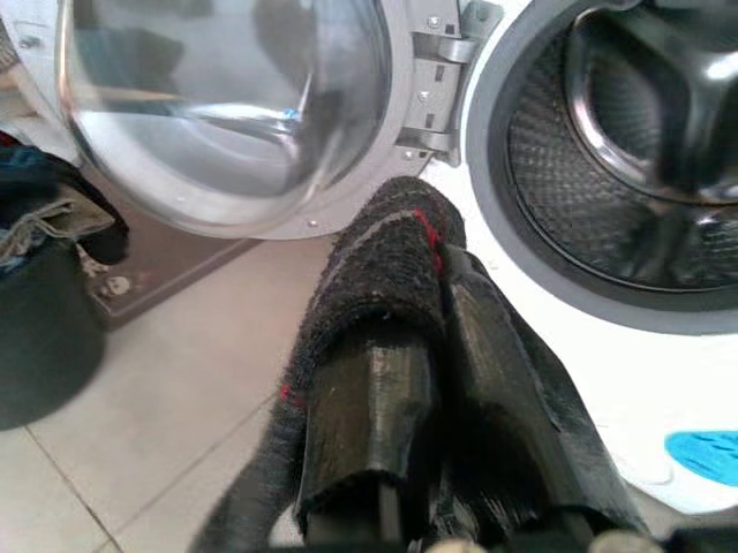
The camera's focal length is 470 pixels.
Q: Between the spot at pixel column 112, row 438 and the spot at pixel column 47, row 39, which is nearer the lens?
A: The spot at pixel column 47, row 39.
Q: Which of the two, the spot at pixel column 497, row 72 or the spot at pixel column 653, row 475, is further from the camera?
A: The spot at pixel column 653, row 475.
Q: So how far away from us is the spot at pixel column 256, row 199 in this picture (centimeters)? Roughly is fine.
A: About 46 cm.
